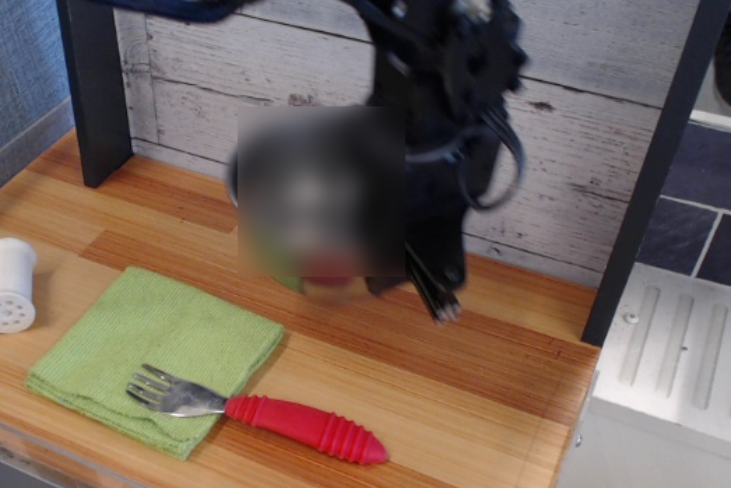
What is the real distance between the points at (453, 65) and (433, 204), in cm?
9.4
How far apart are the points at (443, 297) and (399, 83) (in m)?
0.095
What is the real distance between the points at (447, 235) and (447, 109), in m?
0.062
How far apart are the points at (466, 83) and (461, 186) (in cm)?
7.4
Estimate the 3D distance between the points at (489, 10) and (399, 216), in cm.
11.1
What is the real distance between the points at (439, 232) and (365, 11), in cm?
13.8
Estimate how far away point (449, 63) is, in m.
0.265
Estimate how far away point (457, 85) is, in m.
0.275
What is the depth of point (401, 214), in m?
0.349
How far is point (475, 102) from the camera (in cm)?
29.4
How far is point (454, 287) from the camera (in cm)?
33.7
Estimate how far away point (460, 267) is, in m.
0.341
